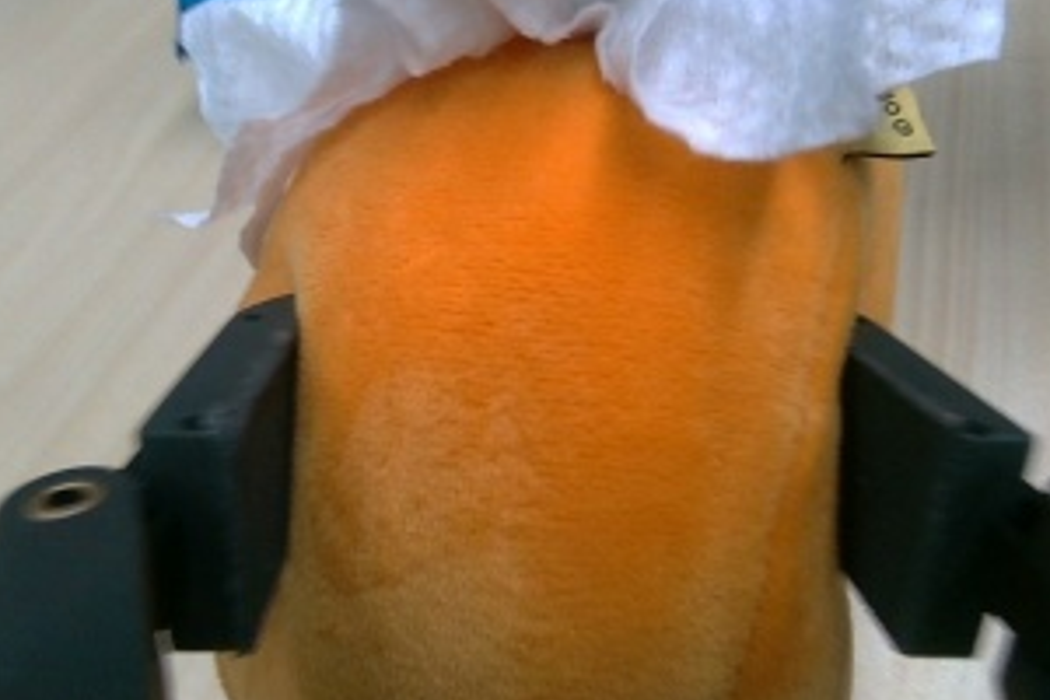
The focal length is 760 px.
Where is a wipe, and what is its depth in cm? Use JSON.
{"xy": [761, 36], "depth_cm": 7.8}
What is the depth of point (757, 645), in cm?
6.8
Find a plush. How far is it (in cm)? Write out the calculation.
Pixel: (582, 292)
Endpoints: (301, 368), (839, 404)
Span in the image = √((839 - 301)² + (404 - 368)²) = 539 px
Real span ≈ 5.5 cm
Distance = focal length × real span / span in the image = 760 × 5.5 / 539 = 7.8 cm
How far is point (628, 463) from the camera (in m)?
0.07
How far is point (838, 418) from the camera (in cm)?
7.8
